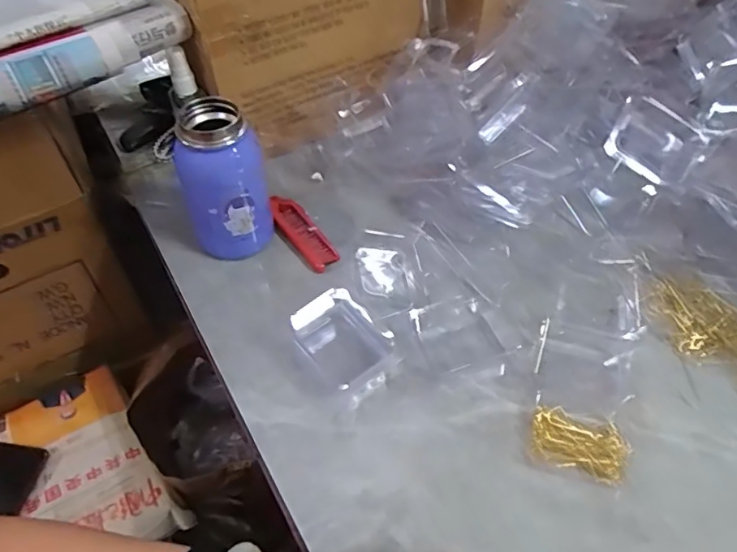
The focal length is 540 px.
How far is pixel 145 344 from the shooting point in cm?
81.4

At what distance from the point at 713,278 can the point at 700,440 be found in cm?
16.8

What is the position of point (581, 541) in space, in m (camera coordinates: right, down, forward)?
(0.146, 0.181, 0.367)

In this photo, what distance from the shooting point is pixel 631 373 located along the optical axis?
17.70 inches

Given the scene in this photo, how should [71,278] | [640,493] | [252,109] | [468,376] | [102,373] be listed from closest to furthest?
1. [640,493]
2. [468,376]
3. [252,109]
4. [71,278]
5. [102,373]

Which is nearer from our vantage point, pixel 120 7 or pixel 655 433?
pixel 655 433

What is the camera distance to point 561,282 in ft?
1.672

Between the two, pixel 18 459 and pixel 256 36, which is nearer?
pixel 256 36

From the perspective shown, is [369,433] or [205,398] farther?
[205,398]

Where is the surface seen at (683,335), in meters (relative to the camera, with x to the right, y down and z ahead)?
(0.276, 0.052, 0.469)

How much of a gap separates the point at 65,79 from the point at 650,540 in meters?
0.581

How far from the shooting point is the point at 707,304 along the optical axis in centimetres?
49.2

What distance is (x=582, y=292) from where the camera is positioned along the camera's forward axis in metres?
0.503

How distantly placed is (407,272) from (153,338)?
1.584 feet

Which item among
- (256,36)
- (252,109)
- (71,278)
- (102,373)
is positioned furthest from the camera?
(102,373)

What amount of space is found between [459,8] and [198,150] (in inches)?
12.93

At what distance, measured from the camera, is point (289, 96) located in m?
0.600

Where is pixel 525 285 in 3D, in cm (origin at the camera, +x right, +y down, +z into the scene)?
(14.9, 0.9, 51.0)

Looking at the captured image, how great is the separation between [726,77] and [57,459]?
2.926 ft

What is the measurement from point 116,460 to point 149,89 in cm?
46.6

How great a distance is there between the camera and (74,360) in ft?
2.533

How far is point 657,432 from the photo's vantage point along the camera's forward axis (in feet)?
1.373

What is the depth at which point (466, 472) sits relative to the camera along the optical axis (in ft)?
1.303
